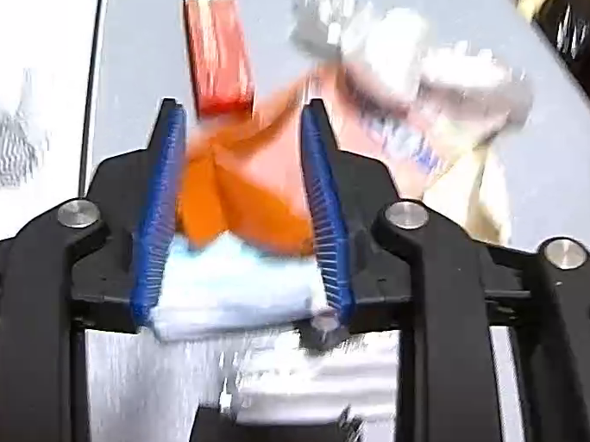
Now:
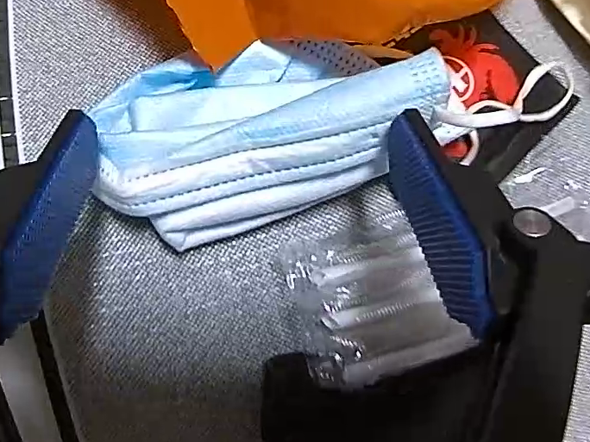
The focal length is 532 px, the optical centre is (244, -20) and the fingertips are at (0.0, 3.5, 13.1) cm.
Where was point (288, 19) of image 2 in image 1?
[240, 233]
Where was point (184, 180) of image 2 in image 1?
[173, 303]
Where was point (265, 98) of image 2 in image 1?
[224, 270]
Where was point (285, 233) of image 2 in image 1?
[225, 341]
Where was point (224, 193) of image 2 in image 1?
[195, 315]
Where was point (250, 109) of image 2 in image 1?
[215, 275]
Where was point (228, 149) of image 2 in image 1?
[201, 291]
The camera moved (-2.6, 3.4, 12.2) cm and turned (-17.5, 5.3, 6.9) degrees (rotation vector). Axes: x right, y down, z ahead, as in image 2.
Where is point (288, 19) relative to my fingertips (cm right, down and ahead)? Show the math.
Match in image 1: (240, 233)
Lens distortion: large, but it has little effect on this depth
With the camera's turn undone = (240, 233) rotated by (17.5, -5.3, -6.9) degrees = (211, 56)
Disparity in x = 211 - 288 = -77 px
Pixels from centre = 211 - 244 = -33 px
Depth = (focal length * move right - pixels from centre * move ahead) / disparity = (532 * (-2.6) - (-33) * 12.2) / (-77) = (-1383.2 - (-402.6)) / (-77) = -980.6 / (-77) = 12.7 cm
Right of the camera = (x - centre x) * depth / focal length = (288 - 244) * 12.7 / 532 = 1.1 cm
Down from the camera = (y - centre y) * depth / focal length = (19 - (-20)) * 12.7 / 532 = 0.9 cm
Offset = (right, down, depth) - fingertips = (1.1, 0.9, 12.7) - (0.0, 3.5, 13.1) = (1.1, -2.6, -0.4) cm
Between the fingers? no
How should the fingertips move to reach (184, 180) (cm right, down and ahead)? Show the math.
Match in image 1: (173, 303)
Lens distortion: too large to triangulate
Depth by eye ≈ 12.1 cm
Right of the camera ≈ -1.4 cm
Down from the camera ≈ 4.8 cm
Offset = (right, down, depth) - fingertips = (-1.4, 4.8, 12.1) - (0.0, 3.5, 13.1) = (-1.4, 1.3, -1.0) cm
Between the fingers? maybe
